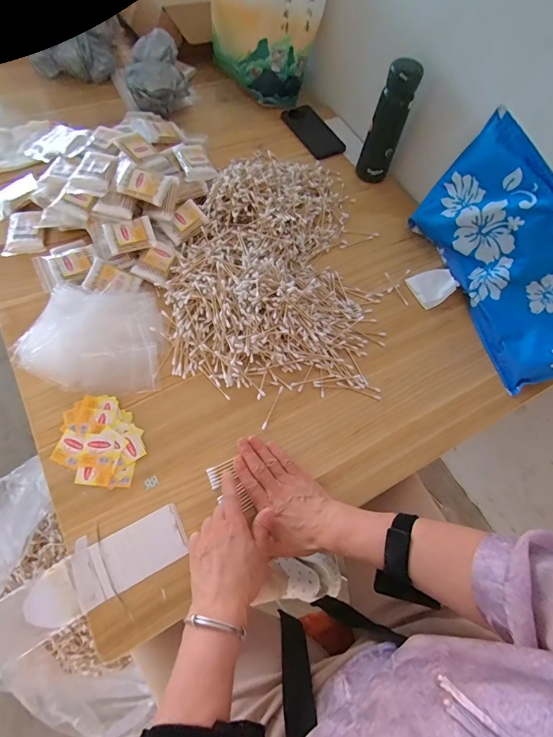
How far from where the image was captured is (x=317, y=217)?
64.5cm

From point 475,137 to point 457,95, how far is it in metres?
0.073

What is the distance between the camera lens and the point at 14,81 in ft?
3.011

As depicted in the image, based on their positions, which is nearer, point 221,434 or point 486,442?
point 221,434

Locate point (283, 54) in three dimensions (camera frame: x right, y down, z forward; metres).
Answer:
(0.014, -0.616, 0.703)

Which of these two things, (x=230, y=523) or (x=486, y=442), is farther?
(x=486, y=442)

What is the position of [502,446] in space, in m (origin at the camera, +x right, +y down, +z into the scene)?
(0.459, 0.158, 0.726)

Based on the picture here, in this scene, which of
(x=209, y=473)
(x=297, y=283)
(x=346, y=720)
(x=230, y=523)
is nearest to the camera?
(x=346, y=720)

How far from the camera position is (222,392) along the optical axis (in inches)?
20.13

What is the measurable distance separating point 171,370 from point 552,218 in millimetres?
546

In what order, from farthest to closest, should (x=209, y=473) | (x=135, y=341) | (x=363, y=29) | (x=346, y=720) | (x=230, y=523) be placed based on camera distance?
(x=363, y=29), (x=135, y=341), (x=209, y=473), (x=230, y=523), (x=346, y=720)

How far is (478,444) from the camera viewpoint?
78.3 centimetres

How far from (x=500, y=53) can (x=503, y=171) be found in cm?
13.9

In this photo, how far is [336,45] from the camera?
69.3 cm

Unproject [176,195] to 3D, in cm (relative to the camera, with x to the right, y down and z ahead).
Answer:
(-16.3, -28.3, 58.5)

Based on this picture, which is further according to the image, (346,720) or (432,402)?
(432,402)

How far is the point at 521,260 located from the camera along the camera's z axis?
0.505m

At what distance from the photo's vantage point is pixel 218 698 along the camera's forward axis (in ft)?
0.949

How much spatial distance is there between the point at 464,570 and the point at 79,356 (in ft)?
1.661

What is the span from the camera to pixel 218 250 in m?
0.569

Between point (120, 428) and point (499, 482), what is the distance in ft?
2.536

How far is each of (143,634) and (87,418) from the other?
10.34 inches

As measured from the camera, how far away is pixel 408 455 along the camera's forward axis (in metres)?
0.502
